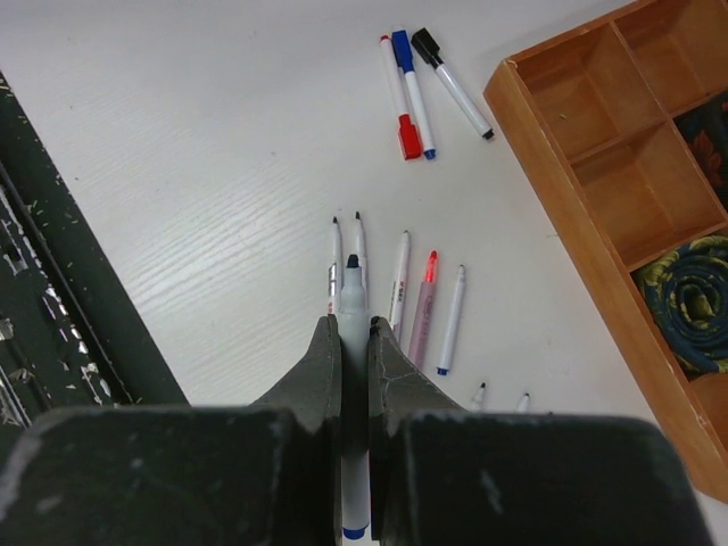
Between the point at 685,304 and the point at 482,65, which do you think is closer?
the point at 685,304

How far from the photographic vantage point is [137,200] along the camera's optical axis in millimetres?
343

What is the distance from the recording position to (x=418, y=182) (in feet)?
1.146

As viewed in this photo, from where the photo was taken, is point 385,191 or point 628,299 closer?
point 628,299

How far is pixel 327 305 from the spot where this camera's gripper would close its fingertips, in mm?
188

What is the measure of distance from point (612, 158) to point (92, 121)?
1.363 ft

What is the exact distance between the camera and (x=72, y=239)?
345 mm

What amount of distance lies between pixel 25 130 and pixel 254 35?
0.199m

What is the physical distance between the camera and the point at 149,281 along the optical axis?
0.336 metres

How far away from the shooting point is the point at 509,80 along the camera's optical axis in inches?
12.44

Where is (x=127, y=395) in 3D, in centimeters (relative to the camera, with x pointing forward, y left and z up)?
(32.8, 17.6, -9.0)

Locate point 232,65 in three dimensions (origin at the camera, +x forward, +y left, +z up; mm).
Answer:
(358, 107, 170)

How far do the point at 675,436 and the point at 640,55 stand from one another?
302 millimetres

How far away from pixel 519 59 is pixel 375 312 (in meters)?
0.209

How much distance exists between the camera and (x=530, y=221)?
0.348 meters

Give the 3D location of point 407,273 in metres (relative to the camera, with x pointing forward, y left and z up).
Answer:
(0.339, -0.033, 0.001)

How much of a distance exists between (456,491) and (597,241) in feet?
1.031

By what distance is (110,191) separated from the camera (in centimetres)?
34.3

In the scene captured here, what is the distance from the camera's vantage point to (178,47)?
359mm

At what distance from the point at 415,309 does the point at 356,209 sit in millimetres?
90

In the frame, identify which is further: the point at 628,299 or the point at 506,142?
the point at 506,142

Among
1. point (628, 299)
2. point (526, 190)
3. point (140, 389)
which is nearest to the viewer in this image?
point (628, 299)

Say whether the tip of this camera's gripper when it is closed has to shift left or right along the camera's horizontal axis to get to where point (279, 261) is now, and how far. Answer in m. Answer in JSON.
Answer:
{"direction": "left", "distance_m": 0.063}

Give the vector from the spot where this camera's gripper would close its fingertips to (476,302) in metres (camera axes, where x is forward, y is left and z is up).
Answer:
(0.189, -0.087, -0.004)

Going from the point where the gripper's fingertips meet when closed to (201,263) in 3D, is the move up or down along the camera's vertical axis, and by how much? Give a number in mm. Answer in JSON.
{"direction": "up", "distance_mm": 25}

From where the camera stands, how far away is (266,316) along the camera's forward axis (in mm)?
334

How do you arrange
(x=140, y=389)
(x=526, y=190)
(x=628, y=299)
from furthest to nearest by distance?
(x=526, y=190)
(x=140, y=389)
(x=628, y=299)
